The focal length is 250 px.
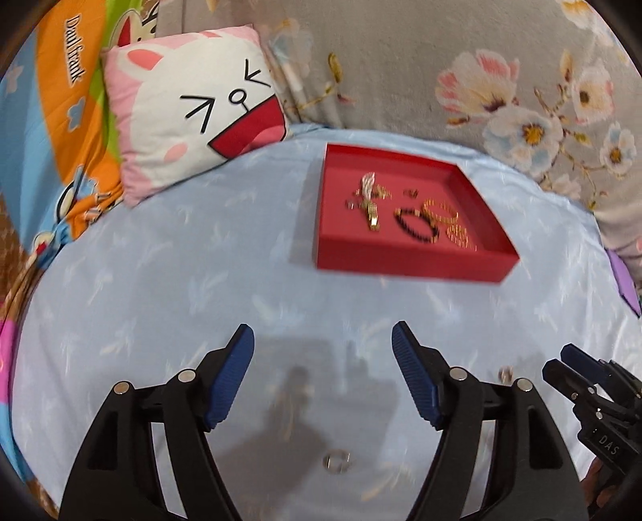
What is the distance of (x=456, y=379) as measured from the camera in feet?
0.22

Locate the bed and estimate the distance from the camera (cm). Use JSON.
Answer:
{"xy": [181, 261], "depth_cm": 25.0}

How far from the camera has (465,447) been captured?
0.133 feet

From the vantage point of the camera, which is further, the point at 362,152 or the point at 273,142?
the point at 273,142

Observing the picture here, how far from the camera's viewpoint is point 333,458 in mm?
136

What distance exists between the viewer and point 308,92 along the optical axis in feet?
1.55

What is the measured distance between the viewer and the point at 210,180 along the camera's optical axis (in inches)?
14.67

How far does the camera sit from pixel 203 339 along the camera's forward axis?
0.19 m

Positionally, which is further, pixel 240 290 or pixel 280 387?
pixel 240 290

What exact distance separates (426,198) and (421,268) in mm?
184

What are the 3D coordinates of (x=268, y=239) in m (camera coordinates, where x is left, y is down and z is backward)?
(0.061, -0.024, -0.281)

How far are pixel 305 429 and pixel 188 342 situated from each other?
12.3 cm

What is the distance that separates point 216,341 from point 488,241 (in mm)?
355

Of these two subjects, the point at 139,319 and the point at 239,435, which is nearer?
the point at 239,435

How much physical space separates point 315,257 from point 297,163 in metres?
0.22

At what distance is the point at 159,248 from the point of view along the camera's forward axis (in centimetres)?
26.1

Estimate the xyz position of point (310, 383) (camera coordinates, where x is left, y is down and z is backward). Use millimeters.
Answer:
(8, 96, -177)

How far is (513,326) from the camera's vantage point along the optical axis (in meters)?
0.22

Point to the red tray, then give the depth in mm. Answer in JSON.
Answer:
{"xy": [413, 261], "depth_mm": 236}
